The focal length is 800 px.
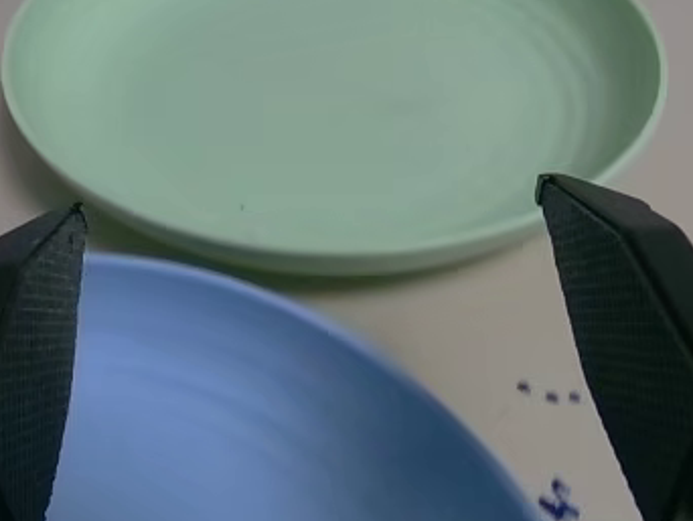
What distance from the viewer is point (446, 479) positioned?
15.7 centimetres

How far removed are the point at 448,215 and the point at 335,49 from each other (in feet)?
0.261

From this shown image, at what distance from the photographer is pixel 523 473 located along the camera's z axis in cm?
18.1

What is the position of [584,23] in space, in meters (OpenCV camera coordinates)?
(0.078, -0.078, 0.265)

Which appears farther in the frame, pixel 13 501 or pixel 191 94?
pixel 191 94

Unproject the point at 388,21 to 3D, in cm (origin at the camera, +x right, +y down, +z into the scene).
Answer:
(1.5, -8.3, 27.4)

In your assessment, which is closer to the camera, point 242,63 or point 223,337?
point 223,337

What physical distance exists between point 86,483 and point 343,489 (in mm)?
53

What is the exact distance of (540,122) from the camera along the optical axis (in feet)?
0.799

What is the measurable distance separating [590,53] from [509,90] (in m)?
0.029

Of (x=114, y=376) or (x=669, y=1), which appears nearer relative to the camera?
(x=114, y=376)

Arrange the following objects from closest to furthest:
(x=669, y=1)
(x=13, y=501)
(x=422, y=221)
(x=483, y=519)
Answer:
(x=13, y=501)
(x=483, y=519)
(x=422, y=221)
(x=669, y=1)

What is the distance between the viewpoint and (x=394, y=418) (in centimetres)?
16.4

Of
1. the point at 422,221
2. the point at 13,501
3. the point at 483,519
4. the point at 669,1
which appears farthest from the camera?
the point at 669,1

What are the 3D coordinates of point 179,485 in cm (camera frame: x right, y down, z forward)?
(-3.5, 4.6, 16.6)

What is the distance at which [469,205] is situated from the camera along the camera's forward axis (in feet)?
0.724

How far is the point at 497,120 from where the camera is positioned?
9.62 inches

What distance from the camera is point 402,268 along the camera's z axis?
0.640 ft

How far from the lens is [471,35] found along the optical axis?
0.892 feet

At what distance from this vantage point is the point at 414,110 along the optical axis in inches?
9.67

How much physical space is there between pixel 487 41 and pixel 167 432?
0.171 metres

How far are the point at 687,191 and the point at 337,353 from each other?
0.124 metres
